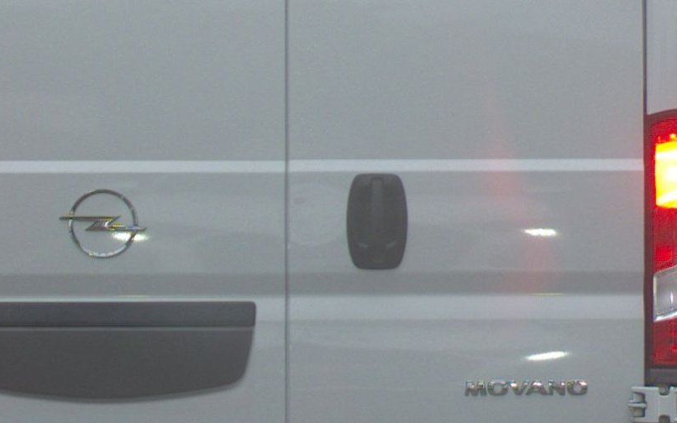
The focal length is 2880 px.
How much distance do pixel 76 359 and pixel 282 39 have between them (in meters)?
0.88

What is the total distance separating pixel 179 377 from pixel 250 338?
0.19 metres

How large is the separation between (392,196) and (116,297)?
68 cm

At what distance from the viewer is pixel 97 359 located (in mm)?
6706

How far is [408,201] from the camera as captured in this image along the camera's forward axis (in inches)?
262

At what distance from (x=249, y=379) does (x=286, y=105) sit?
0.64 metres

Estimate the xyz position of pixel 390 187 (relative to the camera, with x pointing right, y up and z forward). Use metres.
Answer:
(0.12, 0.06, 6.68)

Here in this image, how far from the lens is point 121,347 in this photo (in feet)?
21.9

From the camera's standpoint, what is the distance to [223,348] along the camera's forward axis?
668 cm

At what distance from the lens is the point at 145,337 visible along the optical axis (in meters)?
6.64

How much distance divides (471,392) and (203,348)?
63cm

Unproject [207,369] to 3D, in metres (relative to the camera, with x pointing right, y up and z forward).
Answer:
(-0.30, -0.36, 6.72)

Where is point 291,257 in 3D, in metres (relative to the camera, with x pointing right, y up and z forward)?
(-0.11, -0.11, 6.69)

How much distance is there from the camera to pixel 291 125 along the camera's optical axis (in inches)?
263

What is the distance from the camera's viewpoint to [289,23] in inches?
263

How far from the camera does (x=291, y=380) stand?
6.70 metres

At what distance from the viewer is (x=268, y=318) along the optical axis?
264 inches
